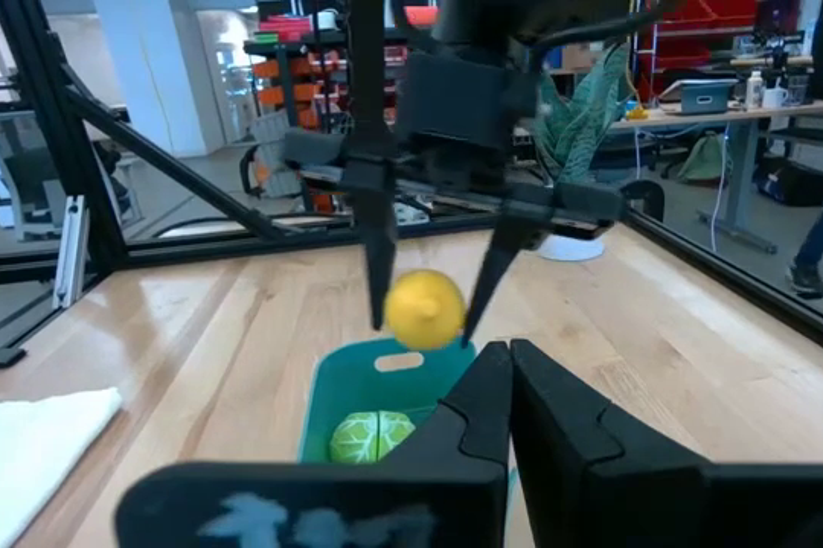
In the real world, how wide is the lemon, in mm? Number only.
Answer:
42
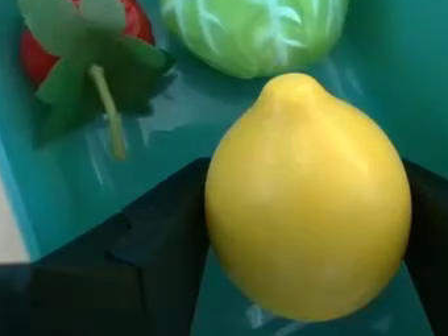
In the real world, how wide is the yellow lemon, in mm? Number only.
Answer:
45
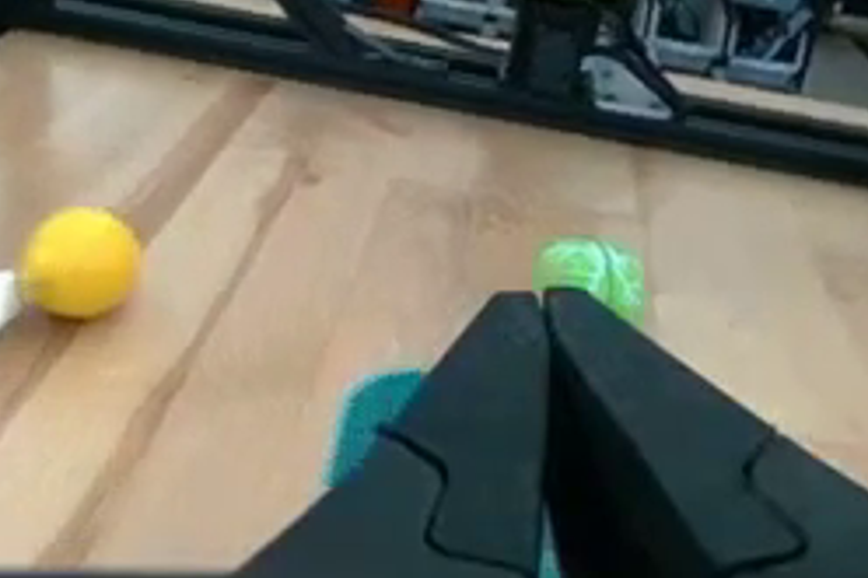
In the real world, how wide is the yellow fruit, in mm? Number only.
Answer:
43
